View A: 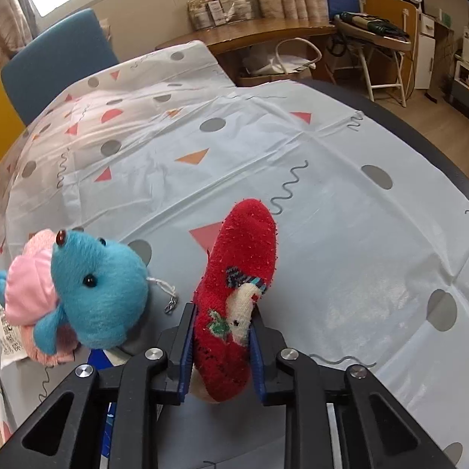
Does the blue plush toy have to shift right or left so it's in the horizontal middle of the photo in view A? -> Right
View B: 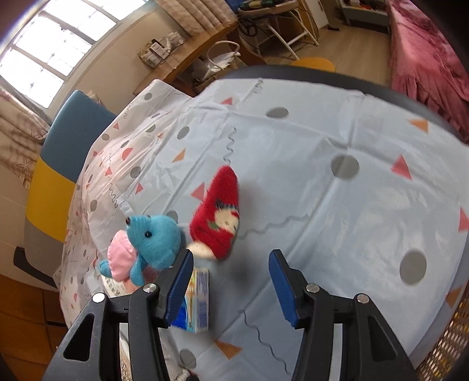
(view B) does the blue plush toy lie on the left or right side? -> Left
